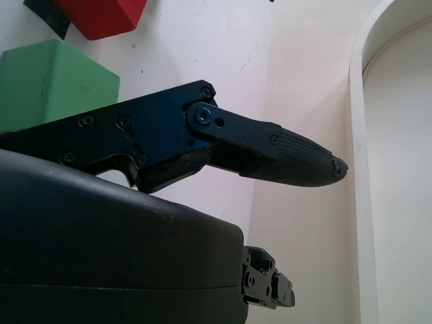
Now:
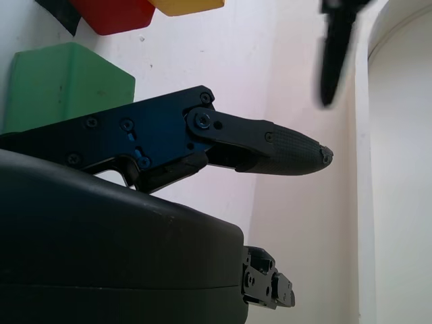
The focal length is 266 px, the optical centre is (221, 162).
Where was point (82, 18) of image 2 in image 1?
[72, 24]
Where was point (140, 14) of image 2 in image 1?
[127, 18]
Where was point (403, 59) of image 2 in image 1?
[398, 72]
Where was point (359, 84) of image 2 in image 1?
[354, 96]
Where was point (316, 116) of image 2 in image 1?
[314, 127]
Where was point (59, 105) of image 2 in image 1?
[41, 98]
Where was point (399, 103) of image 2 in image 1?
[395, 114]
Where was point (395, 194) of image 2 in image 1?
[394, 205]
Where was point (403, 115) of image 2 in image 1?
[400, 125]
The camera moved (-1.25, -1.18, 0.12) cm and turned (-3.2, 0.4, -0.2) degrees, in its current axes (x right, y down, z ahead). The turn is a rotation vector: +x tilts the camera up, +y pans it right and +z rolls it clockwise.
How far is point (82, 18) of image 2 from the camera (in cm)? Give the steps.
Same point in image 1: (72, 24)
Lens distortion: small
With the camera's turn undone = (72, 24) rotated by (3.2, -0.4, 0.2) degrees = (65, 3)
Shift in x = 65 - 82 = -17 px
Pixels from centre = 65 - 221 = -156 px
Depth = (focal length * move right - pixels from centre * move ahead) / shift = (266 * (-1.25) - (-156) * 0.12) / (-17) = (-332.5 - (-18.72)) / (-17) = -313.78 / (-17) = 18.5 cm
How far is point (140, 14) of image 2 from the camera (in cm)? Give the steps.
Same point in image 1: (127, 18)
Lens distortion: small
With the camera's turn undone = (127, 18) rotated by (3.2, -0.4, 0.2) degrees = (122, -3)
Shift in x = 122 - 140 = -18 px
Pixels from centre = 122 - 221 = -99 px
Depth = (focal length * move right - pixels from centre * move ahead) / shift = (266 * (-1.25) - (-99) * 0.12) / (-18) = (-332.5 - (-11.88)) / (-18) = -320.62 / (-18) = 17.8 cm
